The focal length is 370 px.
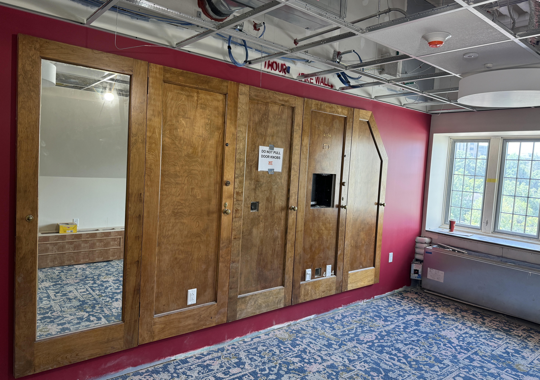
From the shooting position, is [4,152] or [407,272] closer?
[4,152]

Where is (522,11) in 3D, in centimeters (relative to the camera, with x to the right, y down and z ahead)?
(233, -165, 340)

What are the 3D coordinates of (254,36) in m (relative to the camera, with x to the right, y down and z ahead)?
(-0.11, -1.14, 2.73)

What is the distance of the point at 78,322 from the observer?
8.97 feet

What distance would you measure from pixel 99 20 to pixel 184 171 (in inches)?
50.3

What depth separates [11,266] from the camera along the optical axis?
2477 mm

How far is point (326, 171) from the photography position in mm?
4312

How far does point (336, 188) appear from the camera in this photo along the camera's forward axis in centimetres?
445

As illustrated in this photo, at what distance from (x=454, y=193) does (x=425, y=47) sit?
4102mm

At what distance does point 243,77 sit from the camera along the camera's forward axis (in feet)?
11.6

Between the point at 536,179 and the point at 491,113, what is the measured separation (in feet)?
3.76

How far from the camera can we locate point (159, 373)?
302cm

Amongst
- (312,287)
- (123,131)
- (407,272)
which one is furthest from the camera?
(407,272)

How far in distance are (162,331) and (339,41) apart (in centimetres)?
320

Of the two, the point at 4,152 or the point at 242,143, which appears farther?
the point at 242,143

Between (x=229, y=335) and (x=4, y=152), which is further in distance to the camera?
(x=229, y=335)

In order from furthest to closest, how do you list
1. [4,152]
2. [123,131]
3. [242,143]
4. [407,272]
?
[407,272] → [242,143] → [123,131] → [4,152]

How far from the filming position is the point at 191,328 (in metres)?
3.31

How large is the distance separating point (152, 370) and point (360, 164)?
3.26 m

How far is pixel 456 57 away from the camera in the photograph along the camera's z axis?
2.85m

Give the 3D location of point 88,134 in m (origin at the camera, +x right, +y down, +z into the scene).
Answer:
(-1.33, -0.41, 2.70)

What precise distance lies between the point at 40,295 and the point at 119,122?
4.45 ft

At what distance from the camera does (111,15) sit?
8.82 feet
